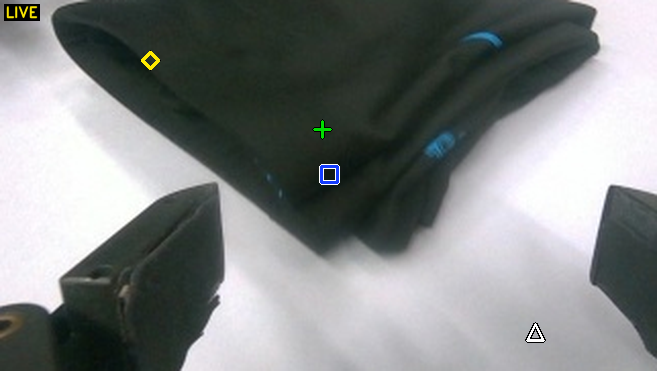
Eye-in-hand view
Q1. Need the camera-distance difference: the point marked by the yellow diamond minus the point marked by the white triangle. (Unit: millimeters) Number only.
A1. 46

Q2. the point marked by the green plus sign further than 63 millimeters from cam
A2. yes

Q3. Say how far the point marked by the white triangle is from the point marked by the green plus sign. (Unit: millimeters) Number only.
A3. 91

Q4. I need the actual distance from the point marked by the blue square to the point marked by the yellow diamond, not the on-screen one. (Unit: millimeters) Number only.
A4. 86

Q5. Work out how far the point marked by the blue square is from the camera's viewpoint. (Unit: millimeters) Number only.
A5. 143

